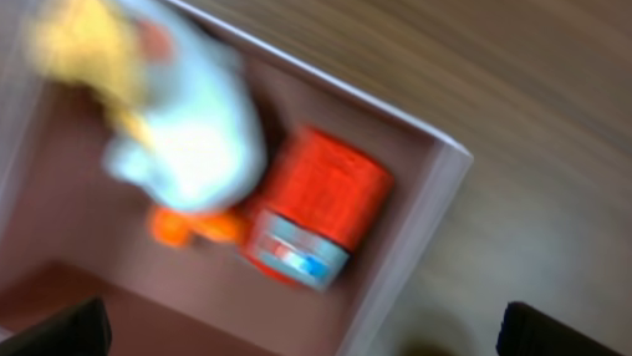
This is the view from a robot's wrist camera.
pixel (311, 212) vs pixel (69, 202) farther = pixel (69, 202)
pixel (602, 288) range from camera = 30.6 centimeters
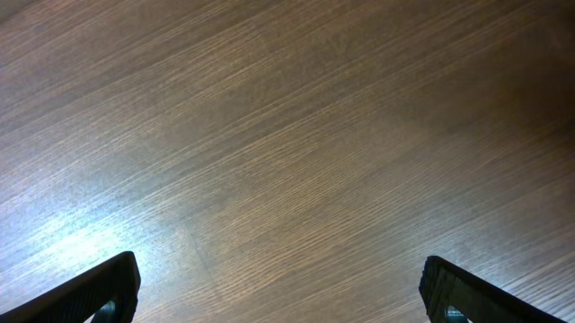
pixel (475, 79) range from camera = 29.9 centimeters
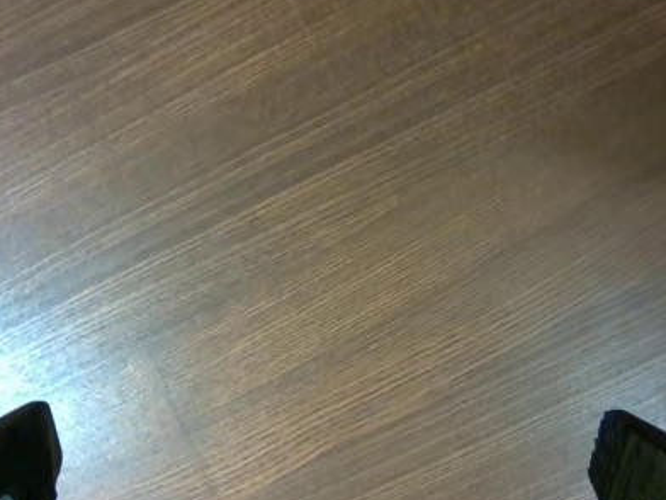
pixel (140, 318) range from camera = 31.3 centimeters
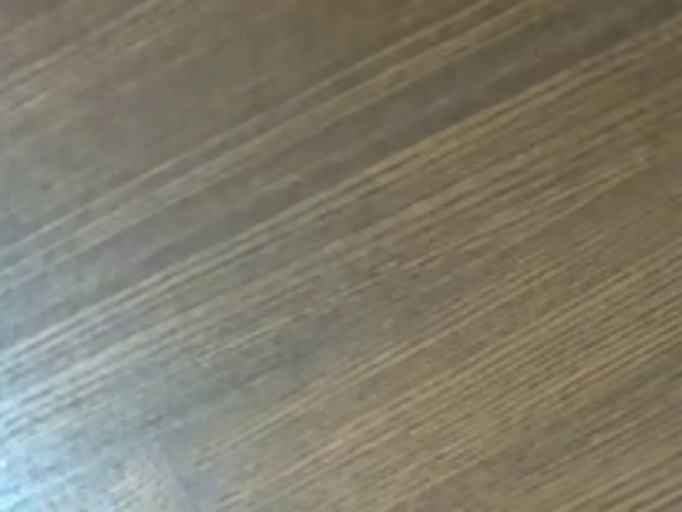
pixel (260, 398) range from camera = 32.0 centimeters
